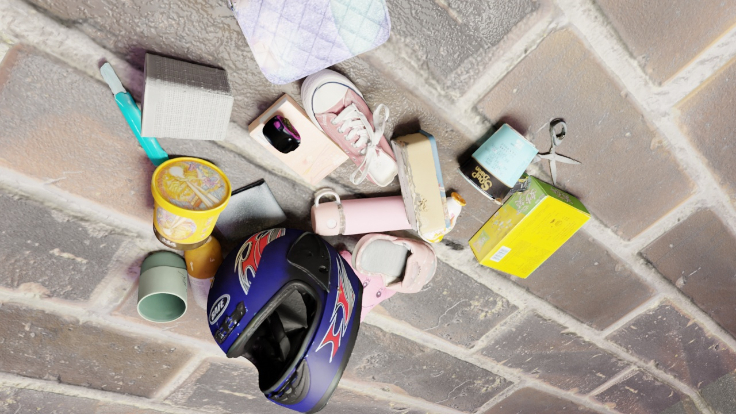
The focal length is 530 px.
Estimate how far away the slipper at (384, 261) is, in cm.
106.1
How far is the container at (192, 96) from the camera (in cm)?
73.9
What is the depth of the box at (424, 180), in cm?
91.4
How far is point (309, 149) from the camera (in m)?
0.854
